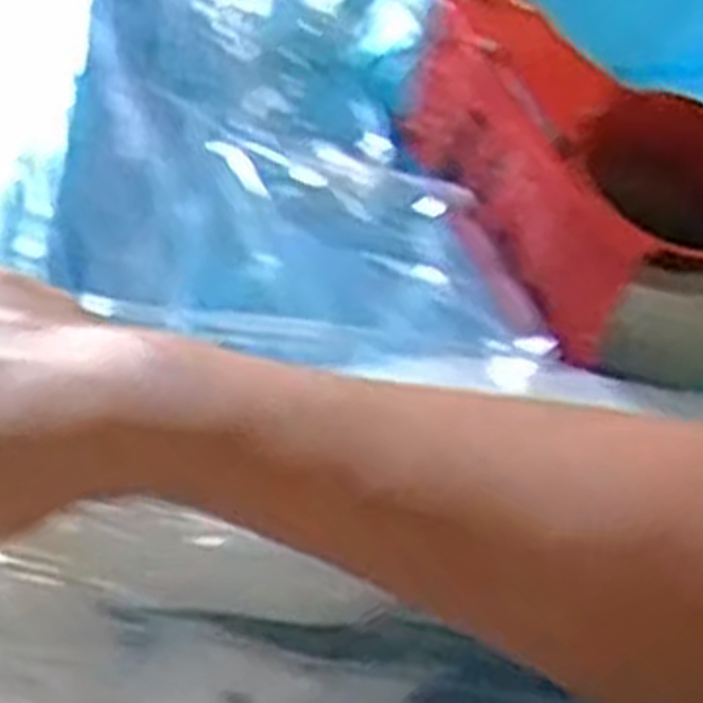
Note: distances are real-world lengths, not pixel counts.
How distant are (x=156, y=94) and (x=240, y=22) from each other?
2.14 inches

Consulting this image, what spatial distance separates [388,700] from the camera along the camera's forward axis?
1.772ft

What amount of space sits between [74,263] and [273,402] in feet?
0.473

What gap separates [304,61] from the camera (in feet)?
1.922

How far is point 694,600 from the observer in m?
0.349

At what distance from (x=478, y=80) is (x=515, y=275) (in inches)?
2.83

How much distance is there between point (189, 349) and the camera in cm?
40.4

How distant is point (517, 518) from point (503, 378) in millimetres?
120

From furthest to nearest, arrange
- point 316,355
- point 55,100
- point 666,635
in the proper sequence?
1. point 55,100
2. point 316,355
3. point 666,635

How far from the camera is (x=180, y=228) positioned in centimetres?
51.5

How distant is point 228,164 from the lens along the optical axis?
538mm

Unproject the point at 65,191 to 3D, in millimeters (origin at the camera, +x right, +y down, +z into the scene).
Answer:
(-106, -59, 516)

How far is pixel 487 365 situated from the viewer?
47.7 cm

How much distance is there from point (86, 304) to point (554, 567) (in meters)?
0.196

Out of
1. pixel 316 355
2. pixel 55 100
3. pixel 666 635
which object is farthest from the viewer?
pixel 55 100

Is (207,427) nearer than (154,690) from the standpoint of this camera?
Yes

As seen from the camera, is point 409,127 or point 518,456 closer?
point 518,456

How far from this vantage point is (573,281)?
0.491 m

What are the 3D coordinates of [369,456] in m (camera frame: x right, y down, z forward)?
(0.004, 0.028, 0.374)

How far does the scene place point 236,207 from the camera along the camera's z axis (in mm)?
523

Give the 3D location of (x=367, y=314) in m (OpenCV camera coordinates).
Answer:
(0.005, -0.013, 0.491)

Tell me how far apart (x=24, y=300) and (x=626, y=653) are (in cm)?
21.5
